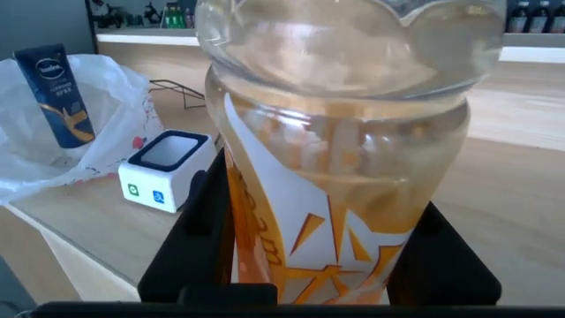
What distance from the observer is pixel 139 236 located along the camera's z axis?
0.387 m

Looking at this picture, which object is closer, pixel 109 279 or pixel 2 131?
pixel 109 279

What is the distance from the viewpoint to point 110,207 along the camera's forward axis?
442 mm

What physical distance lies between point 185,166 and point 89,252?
16.2cm

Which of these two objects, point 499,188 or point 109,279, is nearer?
point 109,279

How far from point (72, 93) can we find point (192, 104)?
0.288m

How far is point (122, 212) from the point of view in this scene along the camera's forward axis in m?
0.430

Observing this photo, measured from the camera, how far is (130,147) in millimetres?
492

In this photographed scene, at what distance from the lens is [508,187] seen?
444 mm

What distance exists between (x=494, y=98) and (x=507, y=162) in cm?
11.1

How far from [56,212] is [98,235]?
0.109 metres

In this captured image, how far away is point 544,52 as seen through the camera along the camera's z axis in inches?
14.78

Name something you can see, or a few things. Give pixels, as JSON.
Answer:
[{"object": "bottle", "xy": [344, 132]}]

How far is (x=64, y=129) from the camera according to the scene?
19.97 inches

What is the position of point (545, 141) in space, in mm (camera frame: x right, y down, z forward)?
(432, -28, 466)

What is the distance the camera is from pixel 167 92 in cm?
88.4

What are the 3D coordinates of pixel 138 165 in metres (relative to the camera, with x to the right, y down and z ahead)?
(-0.197, 0.010, 0.391)
